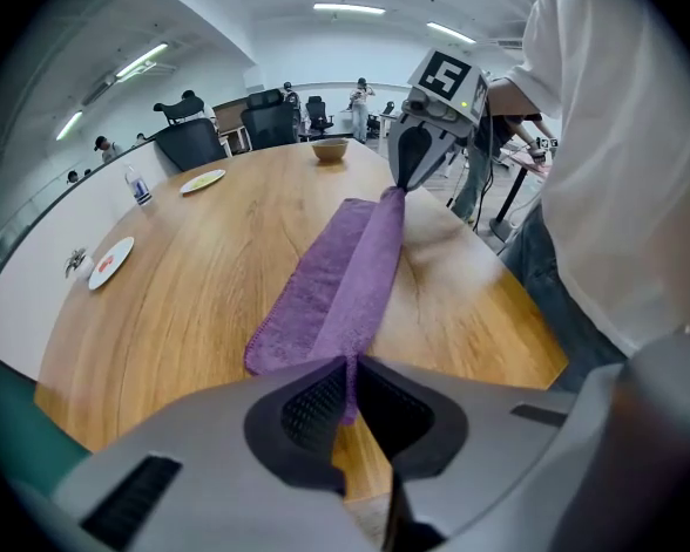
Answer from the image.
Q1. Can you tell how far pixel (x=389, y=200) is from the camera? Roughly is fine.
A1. 24 centimetres

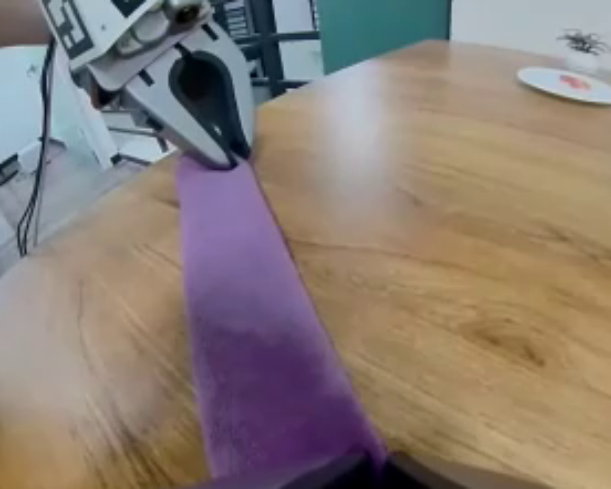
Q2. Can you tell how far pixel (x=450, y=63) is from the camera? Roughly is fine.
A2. 51 centimetres

